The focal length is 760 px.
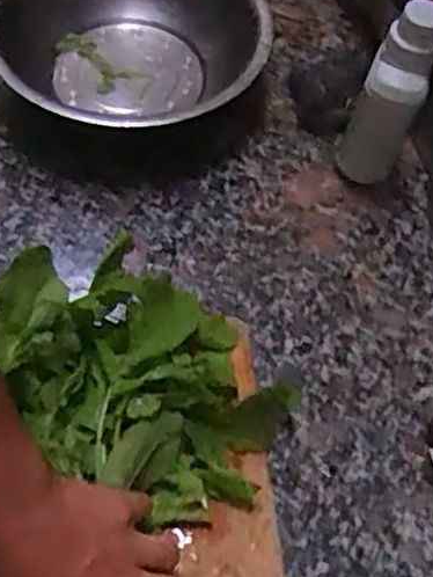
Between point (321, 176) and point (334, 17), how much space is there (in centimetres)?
22.8

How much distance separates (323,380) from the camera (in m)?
0.629

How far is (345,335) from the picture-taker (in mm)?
651

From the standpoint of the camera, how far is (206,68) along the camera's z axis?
2.545 feet

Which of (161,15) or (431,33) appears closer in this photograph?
(431,33)

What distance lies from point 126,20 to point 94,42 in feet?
0.139

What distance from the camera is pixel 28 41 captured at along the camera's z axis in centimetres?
78.1

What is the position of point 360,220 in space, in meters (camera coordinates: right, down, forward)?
(0.133, -0.063, 0.712)

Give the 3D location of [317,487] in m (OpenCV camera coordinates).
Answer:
(0.074, 0.147, 0.586)

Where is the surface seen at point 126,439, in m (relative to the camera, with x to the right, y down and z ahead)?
(-0.060, 0.100, 0.511)

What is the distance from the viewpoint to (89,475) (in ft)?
1.629

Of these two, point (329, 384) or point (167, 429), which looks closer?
point (167, 429)

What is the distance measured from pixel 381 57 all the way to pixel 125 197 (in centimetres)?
25.7

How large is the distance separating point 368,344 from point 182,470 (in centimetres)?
20.2

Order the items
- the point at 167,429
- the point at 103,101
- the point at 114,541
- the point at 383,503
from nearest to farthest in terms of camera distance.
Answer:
1. the point at 114,541
2. the point at 167,429
3. the point at 383,503
4. the point at 103,101

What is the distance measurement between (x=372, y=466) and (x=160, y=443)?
0.571 ft

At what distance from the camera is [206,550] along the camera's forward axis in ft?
1.757

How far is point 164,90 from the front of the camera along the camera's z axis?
2.535ft

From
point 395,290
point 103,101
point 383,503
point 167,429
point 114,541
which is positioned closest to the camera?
point 114,541

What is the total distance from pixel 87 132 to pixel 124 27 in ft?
0.458

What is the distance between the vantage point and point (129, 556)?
47.2 cm

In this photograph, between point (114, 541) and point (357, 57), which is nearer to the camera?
point (114, 541)

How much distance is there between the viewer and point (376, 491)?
0.587 m
